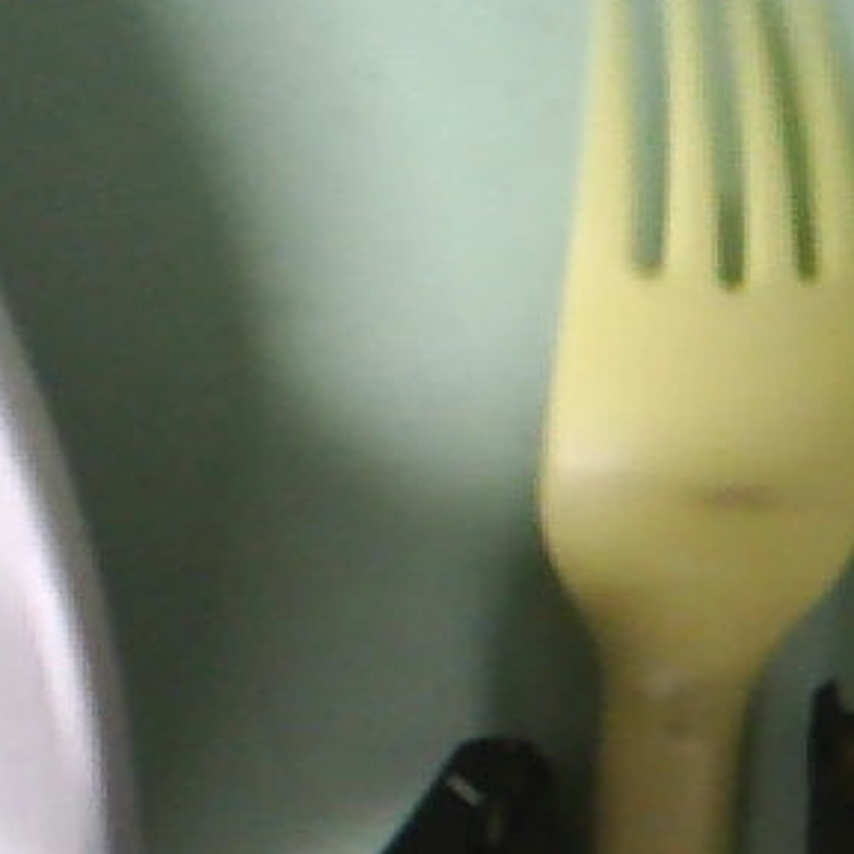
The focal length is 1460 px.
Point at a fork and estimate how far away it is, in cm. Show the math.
Pixel: (710, 431)
Edge pixels: (548, 557), (825, 587)
Apparent size = √((825 - 548)² + (587 - 557)²) = 279 px
Physical size ≈ 2.1 cm
Distance = focal length × physical size / apparent size = 1460 × 2.1 / 279 = 11.0 cm
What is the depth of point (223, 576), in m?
0.124
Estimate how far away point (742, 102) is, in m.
0.110
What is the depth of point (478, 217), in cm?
11.7
